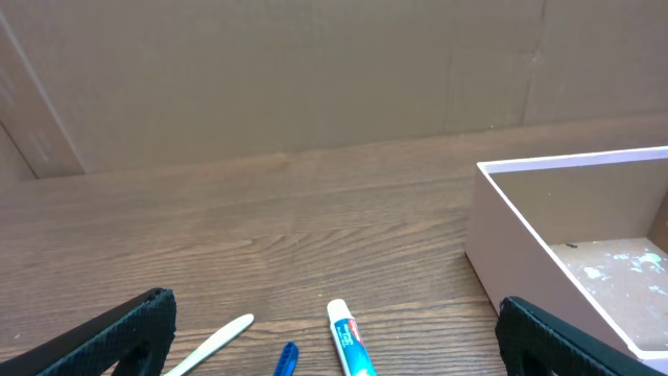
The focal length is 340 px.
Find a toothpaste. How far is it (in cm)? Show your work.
Pixel: (353, 355)
Edges: (335, 345), (360, 335)
Size in pixels = sqrt((360 - 335)**2 + (345 - 335)**2) = 27 px
Real size ~ 2.0 cm
Depth = focal length * real size / size in pixels = 340 * 2.0 / 27 = 25.2 cm
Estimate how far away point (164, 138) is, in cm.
58.3
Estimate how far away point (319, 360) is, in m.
0.26
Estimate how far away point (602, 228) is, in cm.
33.5
